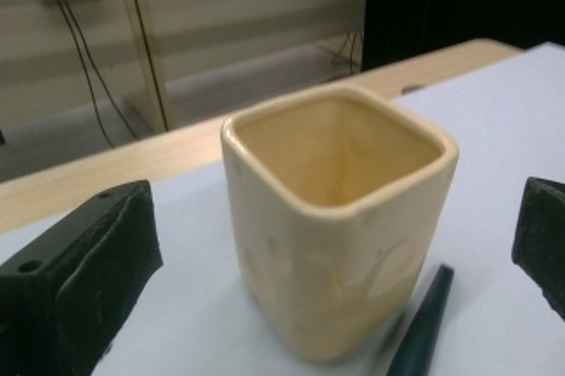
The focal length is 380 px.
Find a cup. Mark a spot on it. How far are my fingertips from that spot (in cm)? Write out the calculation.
Where the fingertips would meet: at (329, 193), depth: about 11.4 cm
Cup: at (337, 220), depth: about 12.4 cm
Forward = object depth - fingertip depth = 12.4 - 11.4 = 1.0 cm
Right of the fingertips: about 0.4 cm
Down from the fingertips: about 1.0 cm
Straight-line distance = sqrt(forward^2 + right^2 + down^2) = sqrt(1.0^2 + 0.4^2 + 1.0^2) = 1.5 cm
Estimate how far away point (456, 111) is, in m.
0.40
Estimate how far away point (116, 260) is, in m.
0.07
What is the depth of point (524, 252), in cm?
8.6
